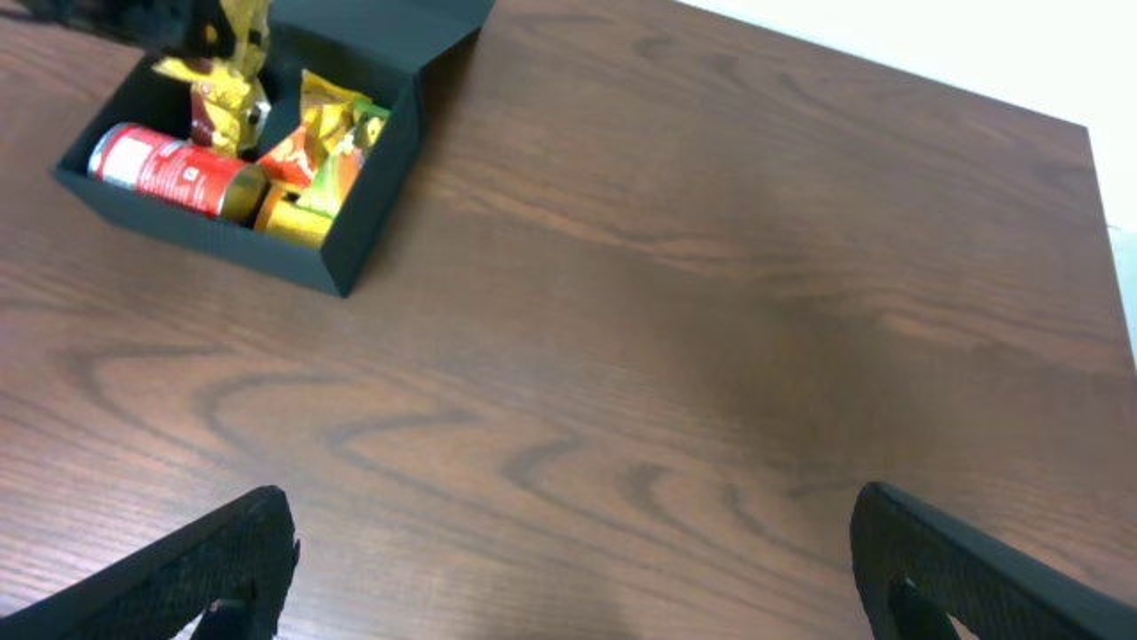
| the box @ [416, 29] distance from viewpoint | 592 mm |
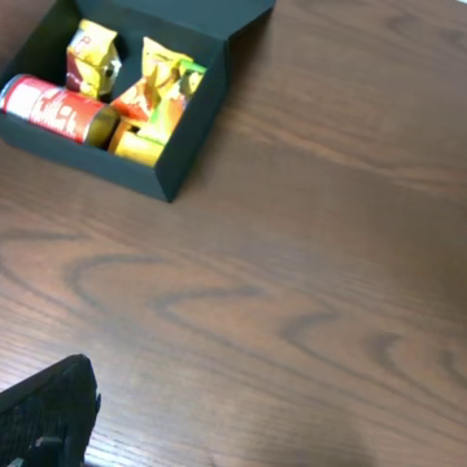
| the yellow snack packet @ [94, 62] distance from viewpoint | 493 mm |
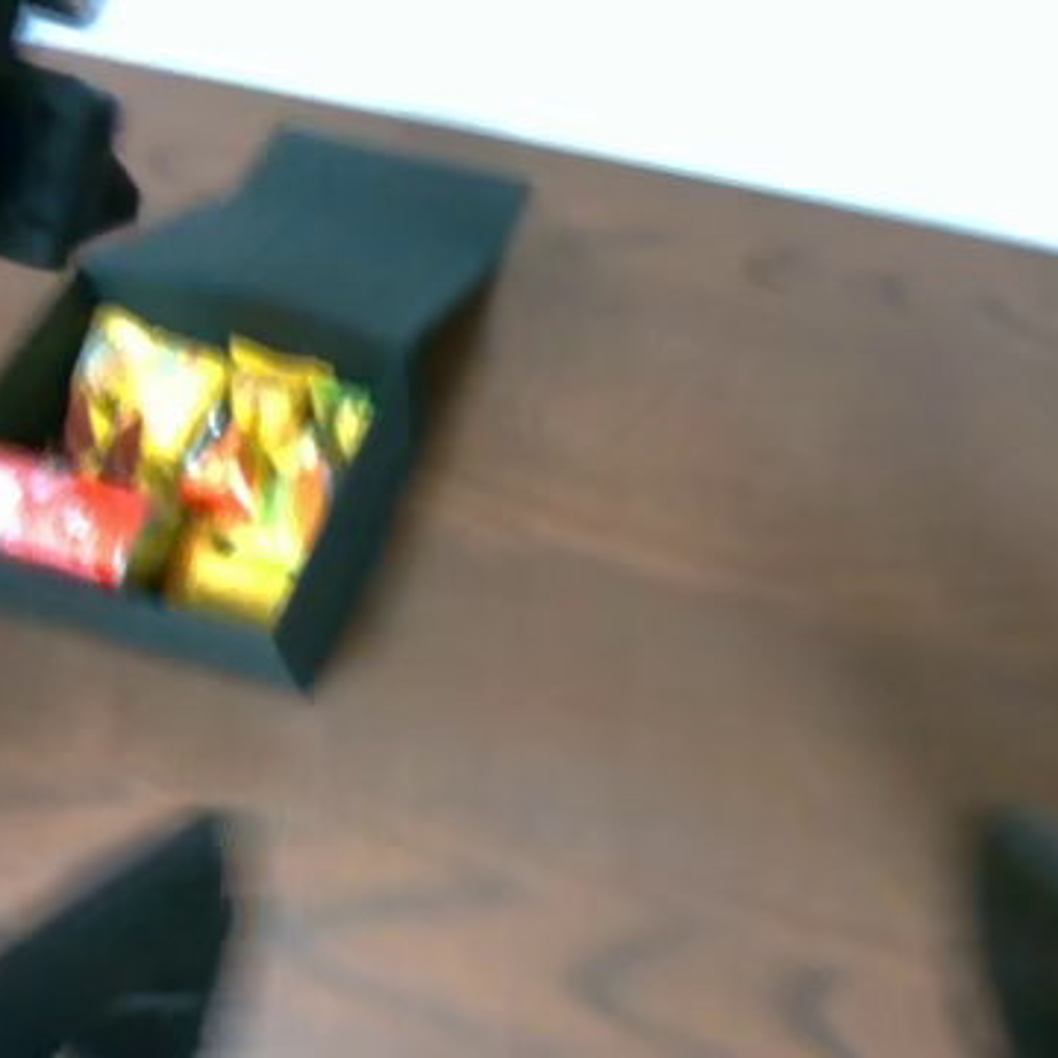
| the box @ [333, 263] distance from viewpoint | 648 mm |
